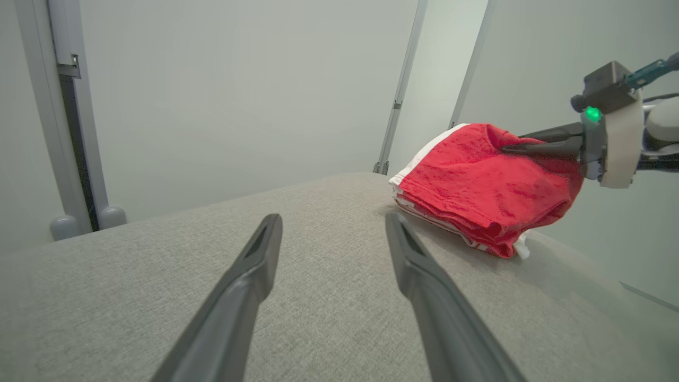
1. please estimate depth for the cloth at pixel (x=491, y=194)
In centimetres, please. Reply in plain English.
The cloth at pixel (x=491, y=194) is at a depth of 29.7cm.
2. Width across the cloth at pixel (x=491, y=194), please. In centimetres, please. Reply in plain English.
To fit around the cloth at pixel (x=491, y=194), the fingers should spread 17.7cm.
